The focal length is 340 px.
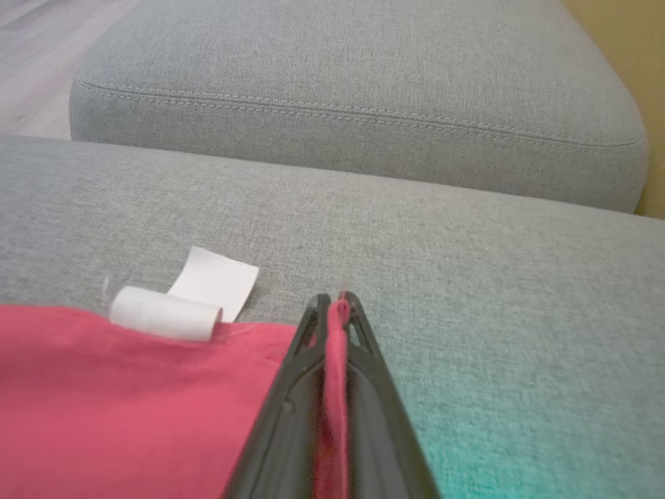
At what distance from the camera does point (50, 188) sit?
0.497 feet

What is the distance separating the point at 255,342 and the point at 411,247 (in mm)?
72

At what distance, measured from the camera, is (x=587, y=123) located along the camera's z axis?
283 mm

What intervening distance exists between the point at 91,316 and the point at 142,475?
51mm

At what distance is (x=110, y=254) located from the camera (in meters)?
0.122

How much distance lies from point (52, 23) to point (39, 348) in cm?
164.4

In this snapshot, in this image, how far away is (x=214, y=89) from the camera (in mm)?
283

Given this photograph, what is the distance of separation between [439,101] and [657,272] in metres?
0.193

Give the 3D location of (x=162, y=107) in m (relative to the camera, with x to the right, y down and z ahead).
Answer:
(-0.139, -0.116, 0.286)

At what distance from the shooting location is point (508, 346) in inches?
4.18

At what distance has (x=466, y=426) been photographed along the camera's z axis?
88 mm

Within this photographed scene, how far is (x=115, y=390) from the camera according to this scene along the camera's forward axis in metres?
0.088

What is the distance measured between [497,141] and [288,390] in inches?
10.87

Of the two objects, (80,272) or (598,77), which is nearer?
(80,272)

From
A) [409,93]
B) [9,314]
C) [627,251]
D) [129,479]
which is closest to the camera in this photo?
[129,479]

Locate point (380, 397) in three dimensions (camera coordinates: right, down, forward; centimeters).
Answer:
(0.9, 2.8, 6.4)

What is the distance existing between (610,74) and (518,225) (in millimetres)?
295

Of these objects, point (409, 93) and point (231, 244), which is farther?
point (409, 93)

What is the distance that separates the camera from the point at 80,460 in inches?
2.88

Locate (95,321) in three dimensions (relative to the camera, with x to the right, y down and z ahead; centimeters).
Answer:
(-7.0, 2.1, 9.8)

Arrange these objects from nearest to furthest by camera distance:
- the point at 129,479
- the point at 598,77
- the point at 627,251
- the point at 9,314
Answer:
1. the point at 129,479
2. the point at 9,314
3. the point at 627,251
4. the point at 598,77

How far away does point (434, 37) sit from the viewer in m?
0.313

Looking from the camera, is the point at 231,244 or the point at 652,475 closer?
the point at 652,475
